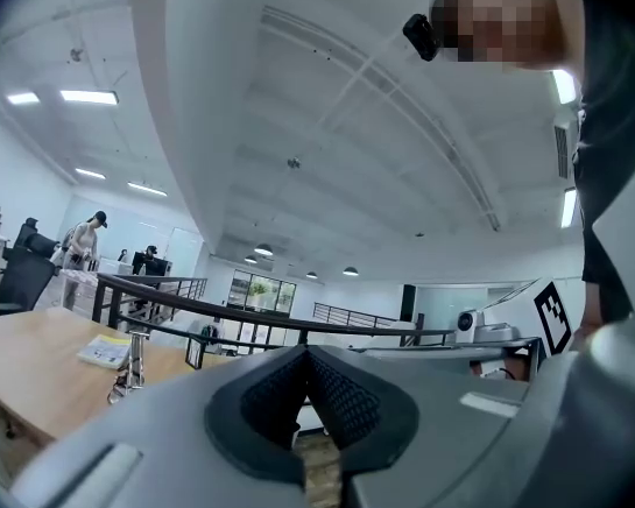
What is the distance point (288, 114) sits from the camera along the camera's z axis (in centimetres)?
218.2

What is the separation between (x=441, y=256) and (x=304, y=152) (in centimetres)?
454.7

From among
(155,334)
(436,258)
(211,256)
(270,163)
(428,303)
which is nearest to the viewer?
(155,334)

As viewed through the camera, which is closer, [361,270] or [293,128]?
[293,128]

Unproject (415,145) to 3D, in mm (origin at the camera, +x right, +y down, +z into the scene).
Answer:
(1489, -1650, 2262)

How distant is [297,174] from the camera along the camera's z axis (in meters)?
3.521

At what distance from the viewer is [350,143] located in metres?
2.560

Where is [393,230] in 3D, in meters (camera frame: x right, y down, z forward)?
(2.289, -0.730, 5.110)

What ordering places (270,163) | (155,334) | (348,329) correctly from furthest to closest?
1. (270,163)
2. (155,334)
3. (348,329)

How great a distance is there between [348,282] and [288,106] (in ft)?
20.836

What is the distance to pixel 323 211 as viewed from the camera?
15.977 ft

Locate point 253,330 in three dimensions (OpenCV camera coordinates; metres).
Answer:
(-2.688, 3.230, 6.747)

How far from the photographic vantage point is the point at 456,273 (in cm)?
410.2

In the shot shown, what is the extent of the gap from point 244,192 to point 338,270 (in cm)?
478.6

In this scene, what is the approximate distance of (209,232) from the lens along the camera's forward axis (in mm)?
3923

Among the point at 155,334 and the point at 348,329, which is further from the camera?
the point at 155,334

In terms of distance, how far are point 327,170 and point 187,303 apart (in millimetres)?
3216

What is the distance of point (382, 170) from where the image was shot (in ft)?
9.764

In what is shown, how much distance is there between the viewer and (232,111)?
1860 millimetres

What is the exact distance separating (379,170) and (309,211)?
2437 mm

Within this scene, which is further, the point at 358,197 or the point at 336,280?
the point at 336,280

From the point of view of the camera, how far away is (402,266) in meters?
5.458

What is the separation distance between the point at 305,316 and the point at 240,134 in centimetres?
644.7
